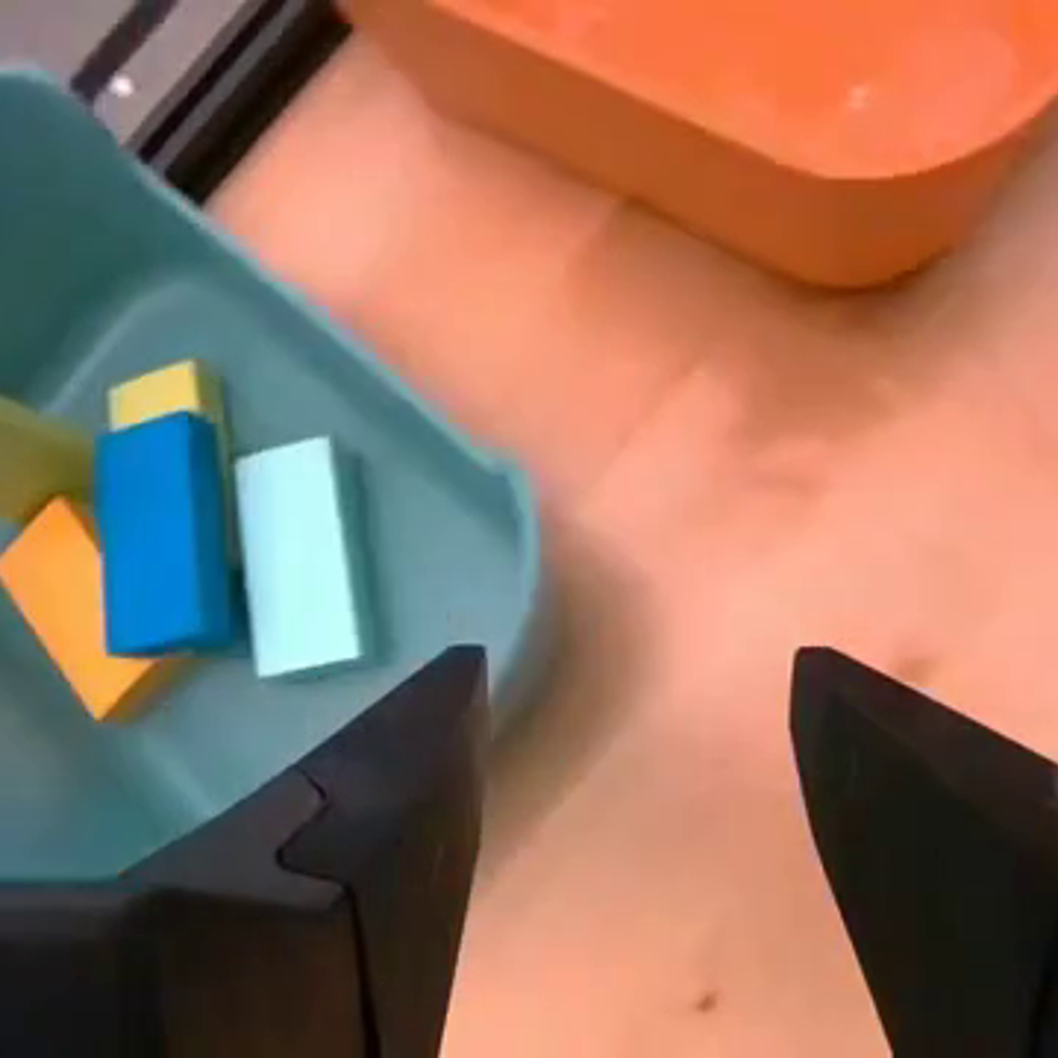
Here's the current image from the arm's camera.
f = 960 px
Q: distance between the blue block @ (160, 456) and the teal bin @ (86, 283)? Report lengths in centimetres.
About 7.3 centimetres.

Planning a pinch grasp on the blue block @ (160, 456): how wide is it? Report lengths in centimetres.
About 3.2 centimetres.

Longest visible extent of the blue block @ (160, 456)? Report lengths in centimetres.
6.2 centimetres or so.

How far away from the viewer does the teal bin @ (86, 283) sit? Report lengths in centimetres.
28.1 centimetres or so.

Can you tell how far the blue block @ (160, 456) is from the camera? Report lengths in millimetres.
Around 248 millimetres.

